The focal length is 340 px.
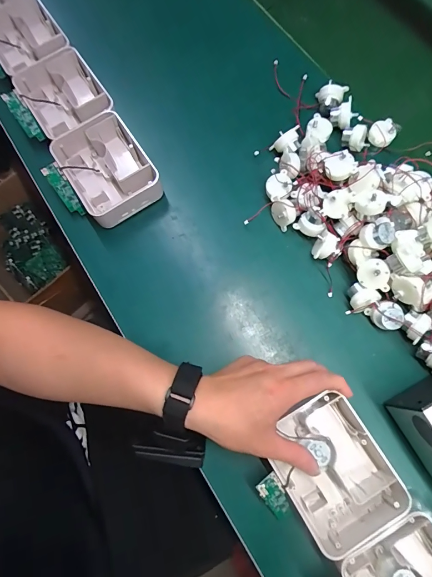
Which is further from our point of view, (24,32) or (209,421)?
(24,32)

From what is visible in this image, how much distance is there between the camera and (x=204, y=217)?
0.45 metres

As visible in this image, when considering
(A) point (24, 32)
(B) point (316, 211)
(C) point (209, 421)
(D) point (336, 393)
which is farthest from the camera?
(A) point (24, 32)

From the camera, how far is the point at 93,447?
454 millimetres

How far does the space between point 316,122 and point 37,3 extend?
1.393 ft

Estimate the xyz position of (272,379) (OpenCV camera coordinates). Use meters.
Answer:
(0.054, 0.088, 0.326)

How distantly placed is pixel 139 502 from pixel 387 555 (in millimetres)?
294

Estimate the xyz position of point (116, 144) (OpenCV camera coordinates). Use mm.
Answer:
(-144, -209, 493)

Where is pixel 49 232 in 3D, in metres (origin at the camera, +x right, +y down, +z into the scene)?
(-0.517, -0.175, 1.052)

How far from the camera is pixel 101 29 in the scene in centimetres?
79.9

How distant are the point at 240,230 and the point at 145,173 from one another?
0.14 meters

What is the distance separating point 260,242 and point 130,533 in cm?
40.6

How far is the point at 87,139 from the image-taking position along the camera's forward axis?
17.92 inches

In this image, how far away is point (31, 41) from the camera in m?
0.49

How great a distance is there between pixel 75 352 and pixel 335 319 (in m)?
0.29

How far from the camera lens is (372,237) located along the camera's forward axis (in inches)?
14.91

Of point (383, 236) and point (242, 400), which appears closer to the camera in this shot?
point (242, 400)

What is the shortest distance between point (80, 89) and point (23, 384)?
17.28 inches

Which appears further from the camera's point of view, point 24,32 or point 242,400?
point 24,32

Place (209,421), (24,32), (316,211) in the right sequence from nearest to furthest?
(209,421)
(316,211)
(24,32)

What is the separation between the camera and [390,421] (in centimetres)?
36.6

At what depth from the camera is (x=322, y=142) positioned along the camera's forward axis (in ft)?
1.44

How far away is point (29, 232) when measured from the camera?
1.01m
